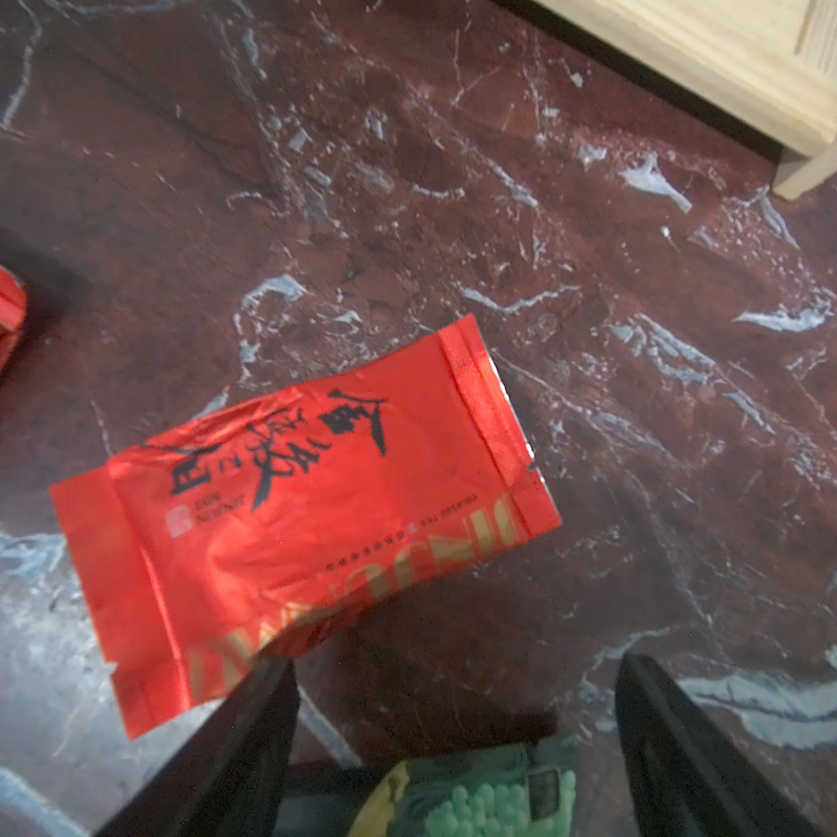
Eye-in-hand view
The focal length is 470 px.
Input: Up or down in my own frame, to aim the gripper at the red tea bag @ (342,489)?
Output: up
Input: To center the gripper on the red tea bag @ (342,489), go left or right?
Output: left
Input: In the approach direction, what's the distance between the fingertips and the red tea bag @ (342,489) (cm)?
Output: 2.4cm
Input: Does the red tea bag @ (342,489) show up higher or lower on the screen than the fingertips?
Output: higher
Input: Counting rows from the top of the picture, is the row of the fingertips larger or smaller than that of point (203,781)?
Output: smaller
